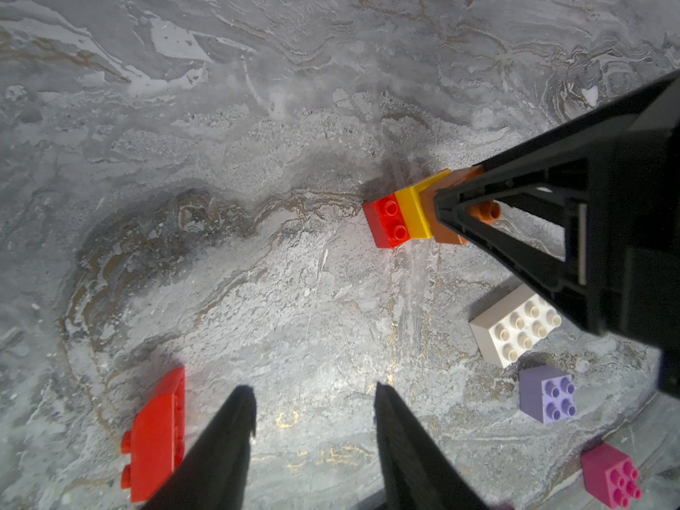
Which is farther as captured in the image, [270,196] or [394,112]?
[394,112]

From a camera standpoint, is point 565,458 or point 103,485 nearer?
point 103,485

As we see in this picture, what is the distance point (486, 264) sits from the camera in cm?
24.2

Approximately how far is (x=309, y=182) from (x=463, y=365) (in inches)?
7.02

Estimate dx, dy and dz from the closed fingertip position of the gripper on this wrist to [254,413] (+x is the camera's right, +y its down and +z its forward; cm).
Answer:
(-2.2, 0.5, 0.2)

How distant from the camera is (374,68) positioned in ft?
0.671

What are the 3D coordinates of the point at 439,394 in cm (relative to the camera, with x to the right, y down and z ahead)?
(7.4, 9.9, 23.0)

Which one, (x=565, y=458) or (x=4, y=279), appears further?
(x=565, y=458)

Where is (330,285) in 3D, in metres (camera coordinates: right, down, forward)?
(-0.007, 0.019, 0.197)

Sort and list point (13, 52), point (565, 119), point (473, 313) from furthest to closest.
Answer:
point (565, 119) → point (473, 313) → point (13, 52)

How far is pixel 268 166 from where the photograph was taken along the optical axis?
180mm

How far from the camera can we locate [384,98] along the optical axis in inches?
8.18

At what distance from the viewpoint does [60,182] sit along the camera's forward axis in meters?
0.142

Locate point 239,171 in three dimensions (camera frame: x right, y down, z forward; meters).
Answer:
(-0.064, -0.050, 0.174)

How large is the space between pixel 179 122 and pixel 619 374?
42.3 cm

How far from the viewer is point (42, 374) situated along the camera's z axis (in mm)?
142

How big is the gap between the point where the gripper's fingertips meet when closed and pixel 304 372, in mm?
100

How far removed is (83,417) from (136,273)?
0.079 m

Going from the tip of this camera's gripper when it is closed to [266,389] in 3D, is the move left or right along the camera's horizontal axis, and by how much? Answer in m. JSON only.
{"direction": "left", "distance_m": 0.040}

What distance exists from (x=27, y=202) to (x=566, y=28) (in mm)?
429

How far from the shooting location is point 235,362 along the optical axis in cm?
17.7

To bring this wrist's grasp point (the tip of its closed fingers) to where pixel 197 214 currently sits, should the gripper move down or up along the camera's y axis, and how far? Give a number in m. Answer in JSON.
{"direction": "up", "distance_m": 0.069}

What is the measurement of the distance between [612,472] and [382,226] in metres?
0.283

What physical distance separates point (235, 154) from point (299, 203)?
50 millimetres

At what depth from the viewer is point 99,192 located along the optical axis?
0.148m

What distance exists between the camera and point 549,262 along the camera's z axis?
0.151 m

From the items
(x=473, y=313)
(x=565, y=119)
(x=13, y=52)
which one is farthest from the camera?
(x=565, y=119)
